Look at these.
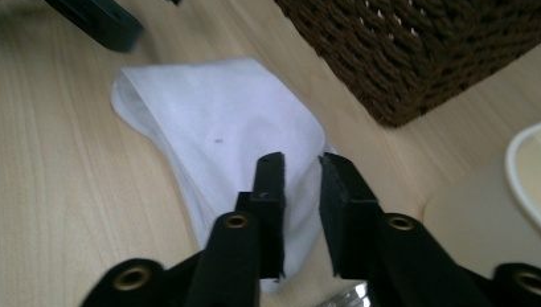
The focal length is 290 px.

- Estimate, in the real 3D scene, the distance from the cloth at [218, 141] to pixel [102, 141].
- 8.1cm
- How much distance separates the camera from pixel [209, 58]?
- 22.4cm
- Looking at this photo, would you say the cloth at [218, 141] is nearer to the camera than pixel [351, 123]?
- Yes
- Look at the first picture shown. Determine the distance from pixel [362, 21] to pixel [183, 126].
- 12.8cm
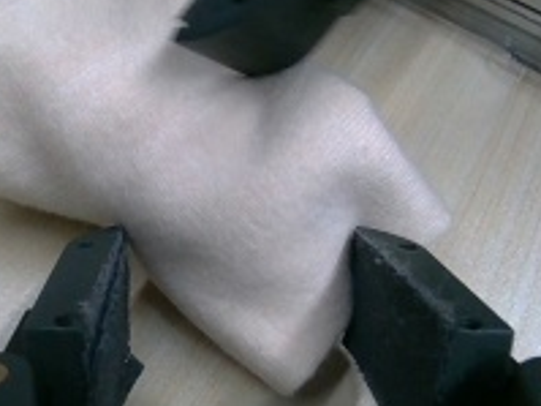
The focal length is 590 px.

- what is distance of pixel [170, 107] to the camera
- 10.0cm
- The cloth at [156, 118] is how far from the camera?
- 9.8cm
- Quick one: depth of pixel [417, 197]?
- 10.1cm
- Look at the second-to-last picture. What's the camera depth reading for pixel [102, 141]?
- 18.6cm
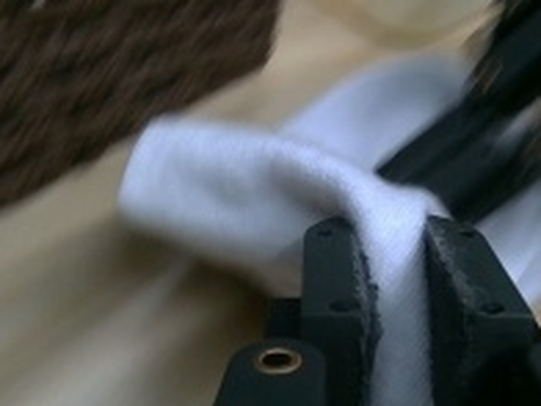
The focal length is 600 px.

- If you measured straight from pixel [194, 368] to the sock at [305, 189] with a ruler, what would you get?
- 6.5cm
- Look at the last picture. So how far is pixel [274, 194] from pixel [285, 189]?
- 0.3cm
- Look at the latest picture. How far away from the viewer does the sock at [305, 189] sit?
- 10.6cm
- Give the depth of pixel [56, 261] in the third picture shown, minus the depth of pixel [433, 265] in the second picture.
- 8.0cm
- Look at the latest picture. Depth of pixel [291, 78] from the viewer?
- 23.0cm
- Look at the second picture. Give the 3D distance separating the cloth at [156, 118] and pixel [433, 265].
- 4.9cm
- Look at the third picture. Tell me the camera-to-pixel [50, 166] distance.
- 17.2cm
